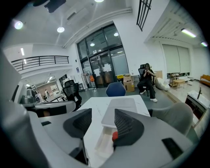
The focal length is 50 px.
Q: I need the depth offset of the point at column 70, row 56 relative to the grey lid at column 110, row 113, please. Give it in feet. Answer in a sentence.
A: The distance from the camera to the point at column 70, row 56 exceeds that to the grey lid at column 110, row 113 by 10.8 ft.
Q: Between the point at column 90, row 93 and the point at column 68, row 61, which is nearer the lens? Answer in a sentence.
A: Of the point at column 90, row 93 and the point at column 68, row 61, the one nearer the lens is the point at column 90, row 93.
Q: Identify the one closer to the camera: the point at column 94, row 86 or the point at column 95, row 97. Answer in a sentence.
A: Comparing the point at column 94, row 86 with the point at column 95, row 97, the nearer to the camera is the point at column 95, row 97.
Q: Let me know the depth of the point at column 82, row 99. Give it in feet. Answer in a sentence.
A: In camera coordinates, the point at column 82, row 99 has a depth of 8.7 ft.
